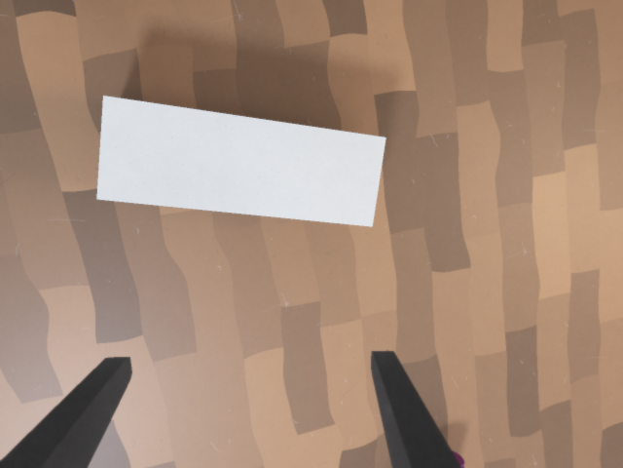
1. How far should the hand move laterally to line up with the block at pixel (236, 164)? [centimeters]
left: 1.6
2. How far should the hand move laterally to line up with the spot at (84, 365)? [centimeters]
left: 10.5
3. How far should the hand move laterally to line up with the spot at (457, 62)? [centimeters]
right: 10.2
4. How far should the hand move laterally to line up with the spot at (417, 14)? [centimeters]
right: 7.7
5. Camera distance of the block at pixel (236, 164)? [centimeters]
22.2
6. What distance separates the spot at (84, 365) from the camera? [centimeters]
26.6
